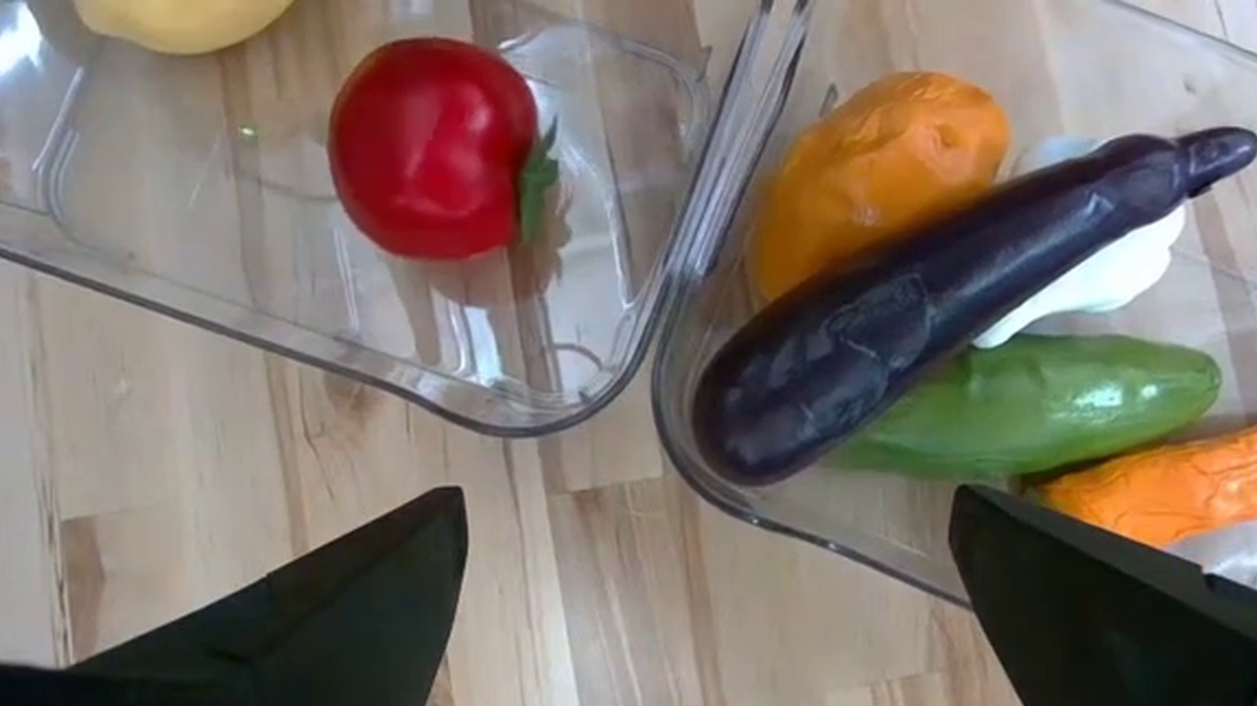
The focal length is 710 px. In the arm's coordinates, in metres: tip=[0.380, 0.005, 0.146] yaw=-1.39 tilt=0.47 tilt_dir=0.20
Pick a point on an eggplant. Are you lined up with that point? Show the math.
Eggplant: at (949, 285)
Going straight down, the gripper lands at: (687, 494)
Offset right in the image: about 0.067 m
Offset up in the image: about 0.057 m
Image right, in the arm's axes = (cos(yaw), sin(yaw)) = (cos(-1.39), sin(-1.39)) = (0.180, -0.984)
Image up, in the arm's axes = (-sin(yaw), cos(yaw)) = (0.984, 0.180)
Move = offset right * image right + offset up * image up = 0.067 * (0.180, -0.984) + 0.057 * (0.984, 0.180) = (0.068, -0.056) m
Goal = tip + move = (0.380, 0.005) + (0.068, -0.056) = (0.448, -0.051) m
Length of the move = sqrt(0.068^2 + (-0.056)^2) = 0.088 m
Lined up (within 0.02 m)? 0.088 >= 0.02, so no
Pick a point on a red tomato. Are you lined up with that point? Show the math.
Red tomato: at (436, 143)
Going straight down, the gripper lands at: (687, 494)
Offset right in the image: about -0.077 m
Offset up in the image: about 0.105 m
Image right, in the arm's axes = (cos(yaw), sin(yaw)) = (cos(-1.39), sin(-1.39)) = (0.180, -0.984)
Image up, in the arm's axes = (-sin(yaw), cos(yaw)) = (0.984, 0.180)
Move = offset right * image right + offset up * image up = -0.077 * (0.180, -0.984) + 0.105 * (0.984, 0.180) = (0.089, 0.095) m
Goal = tip + move = (0.380, 0.005) + (0.089, 0.095) = (0.469, 0.100) m
Length of the move = sqrt(0.089^2 + 0.095^2) = 0.130 m
Lined up (within 0.02 m)? 0.130 >= 0.02, so no
